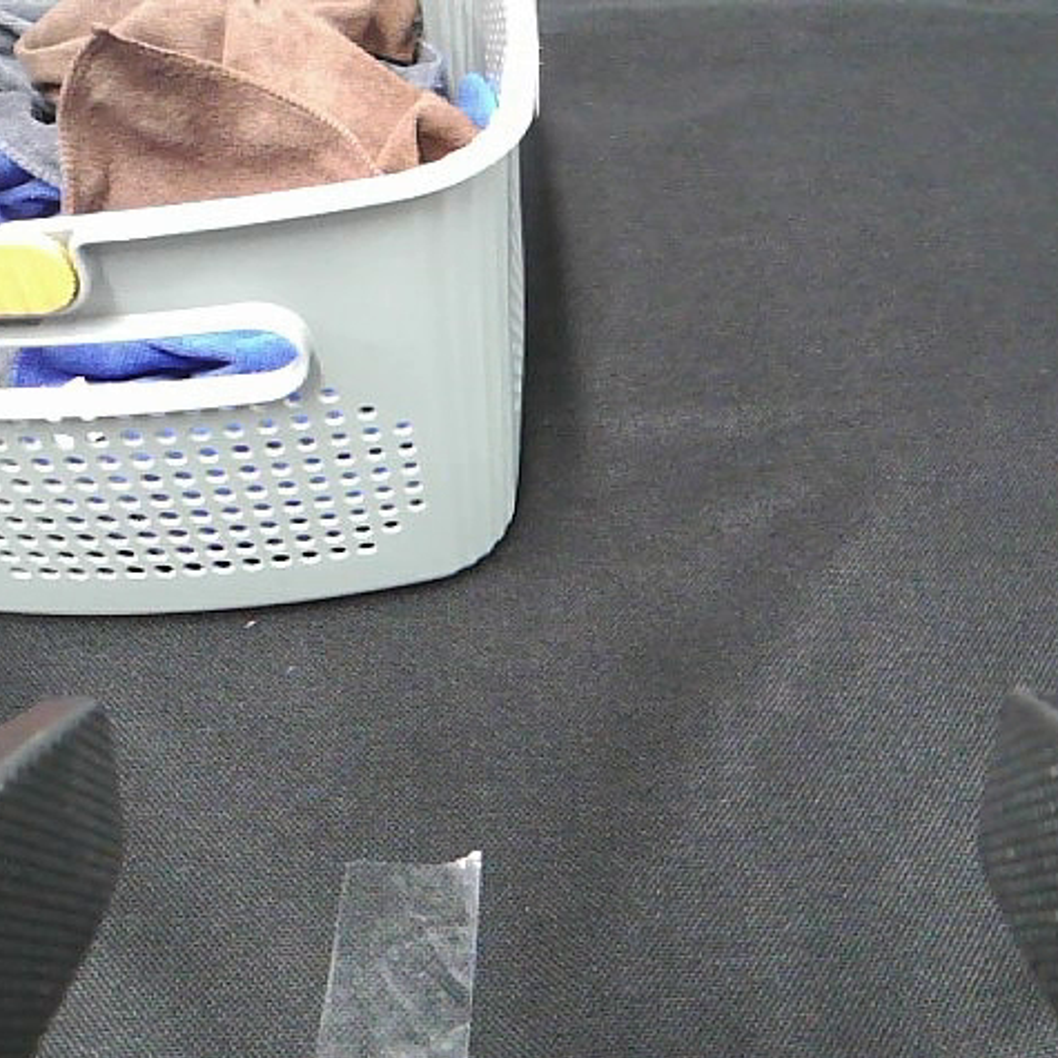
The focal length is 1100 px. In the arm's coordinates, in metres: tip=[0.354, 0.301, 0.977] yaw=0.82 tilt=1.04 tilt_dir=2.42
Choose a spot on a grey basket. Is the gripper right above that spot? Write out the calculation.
Grey basket: pixel (290, 457)
Spot straight below the gripper: below the image
Error right in the image ≈ -0.089 m
Error up in the image ≈ 0.179 m
Image right, in the arm's axes = (cos(yaw), sin(yaw)) = (cos(0.82), sin(0.82)) = (0.682, 0.731)
Image up, in the arm's axes = (-sin(yaw), cos(yaw)) = (-0.731, 0.682)
Move = error right × image right + error up × image up = -0.089 × (0.682, 0.731) + 0.179 × (-0.731, 0.682) = (-0.192, 0.057) m
New position = tip + move = (0.354, 0.301) + (-0.192, 0.057) = (0.162, 0.358) m
Length of the move = √((-0.192)² + 0.057²) = 0.200 m
Lined up (within 0.02 m)? 0.200 ≥ 0.02, so no
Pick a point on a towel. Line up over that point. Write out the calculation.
Towel: pixel (237, 101)
Spot straight below the gripper: below the image
Error right in the image ≈ -0.129 m
Error up in the image ≈ 0.343 m
Image right, in the arm's axes = (cos(yaw), sin(yaw)) = (cos(0.82), sin(0.82)) = (0.682, 0.731)
Image up, in the arm's axes = (-sin(yaw), cos(yaw)) = (-0.731, 0.682)
Move = error right × image right + error up × image up = -0.129 × (0.682, 0.731) + 0.343 × (-0.731, 0.682) = (-0.339, 0.140) m
New position = tip + move = (0.354, 0.301) + (-0.339, 0.140) = (0.015, 0.441) m
Length of the move = √((-0.339)² + 0.140²) = 0.367 m
Lined up before moving (within 0.02 m)? 0.367 ≥ 0.02, so no
